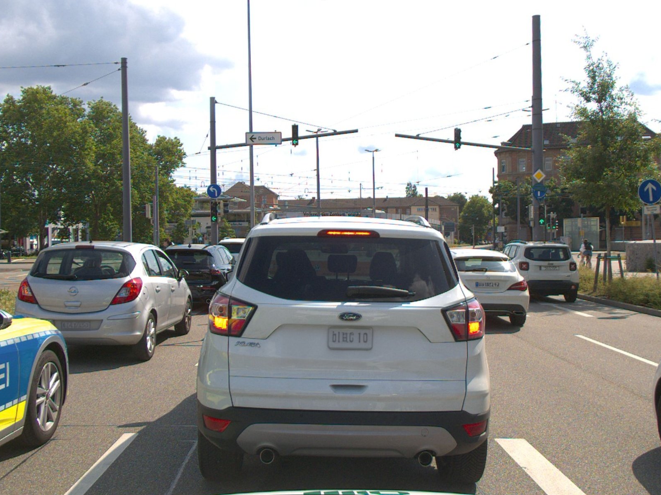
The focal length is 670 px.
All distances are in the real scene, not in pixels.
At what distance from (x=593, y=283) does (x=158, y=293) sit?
16829 mm

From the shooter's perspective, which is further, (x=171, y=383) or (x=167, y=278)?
(x=167, y=278)

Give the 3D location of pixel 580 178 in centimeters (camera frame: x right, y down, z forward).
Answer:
(775, -204, 2077)

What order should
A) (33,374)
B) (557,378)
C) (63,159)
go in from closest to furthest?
(33,374), (557,378), (63,159)

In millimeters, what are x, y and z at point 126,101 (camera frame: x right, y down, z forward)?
(-6591, -4497, 21415)

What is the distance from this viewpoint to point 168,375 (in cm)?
764

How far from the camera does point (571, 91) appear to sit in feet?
66.4

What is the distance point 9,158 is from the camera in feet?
258

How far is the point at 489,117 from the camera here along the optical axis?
28.6 metres

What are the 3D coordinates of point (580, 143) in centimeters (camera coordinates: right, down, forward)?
(787, -313, 2110)

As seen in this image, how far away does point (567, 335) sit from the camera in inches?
455

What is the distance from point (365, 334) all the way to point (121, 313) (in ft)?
17.9

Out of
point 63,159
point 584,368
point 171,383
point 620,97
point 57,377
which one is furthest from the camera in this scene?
point 63,159

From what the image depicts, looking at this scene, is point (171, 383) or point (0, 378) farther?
point (171, 383)

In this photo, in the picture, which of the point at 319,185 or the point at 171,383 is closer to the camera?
the point at 171,383

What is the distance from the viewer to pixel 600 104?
66.8 ft

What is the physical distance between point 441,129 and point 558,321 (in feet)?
53.2

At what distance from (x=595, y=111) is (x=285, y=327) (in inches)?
756

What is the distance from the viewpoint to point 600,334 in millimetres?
11653

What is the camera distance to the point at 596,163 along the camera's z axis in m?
19.9

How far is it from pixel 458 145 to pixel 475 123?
2.22 meters

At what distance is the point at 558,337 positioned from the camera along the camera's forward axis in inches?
448

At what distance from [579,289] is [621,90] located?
6.17 meters
